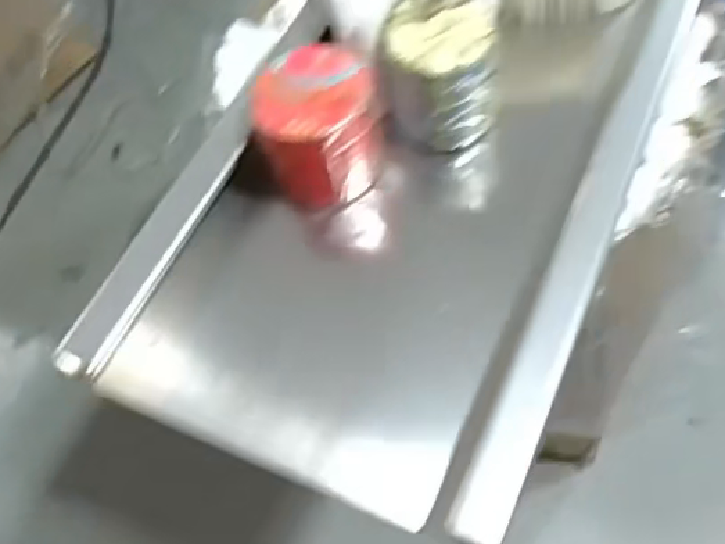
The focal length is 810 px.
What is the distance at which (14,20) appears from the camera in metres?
1.64

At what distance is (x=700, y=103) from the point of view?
2.986 feet

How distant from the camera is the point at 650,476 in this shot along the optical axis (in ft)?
4.45

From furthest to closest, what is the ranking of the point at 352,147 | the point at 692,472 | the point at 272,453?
the point at 692,472
the point at 272,453
the point at 352,147

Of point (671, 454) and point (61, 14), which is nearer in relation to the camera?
point (671, 454)

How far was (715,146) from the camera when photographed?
843mm

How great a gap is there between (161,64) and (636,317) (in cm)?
136.0

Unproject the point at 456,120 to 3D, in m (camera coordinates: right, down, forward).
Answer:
(0.073, -0.117, 0.615)

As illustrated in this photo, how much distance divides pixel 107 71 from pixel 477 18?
5.003ft

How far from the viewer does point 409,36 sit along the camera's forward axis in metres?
0.58

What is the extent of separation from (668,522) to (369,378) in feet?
2.87

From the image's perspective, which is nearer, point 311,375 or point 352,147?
point 352,147

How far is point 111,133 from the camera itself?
6.018 feet

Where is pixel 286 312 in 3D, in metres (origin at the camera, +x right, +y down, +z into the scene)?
(-0.062, 0.033, 0.685)

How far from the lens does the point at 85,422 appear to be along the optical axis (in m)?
1.54

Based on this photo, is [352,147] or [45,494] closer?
[352,147]

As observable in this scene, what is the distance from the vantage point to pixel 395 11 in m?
0.60

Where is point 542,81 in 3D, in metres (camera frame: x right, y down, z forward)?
(0.162, -0.171, 0.704)

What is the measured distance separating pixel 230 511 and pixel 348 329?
901 mm

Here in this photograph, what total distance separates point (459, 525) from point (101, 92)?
1666mm

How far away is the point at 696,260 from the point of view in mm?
878

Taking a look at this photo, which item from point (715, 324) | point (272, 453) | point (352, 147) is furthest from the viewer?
point (715, 324)

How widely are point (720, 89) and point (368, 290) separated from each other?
495mm
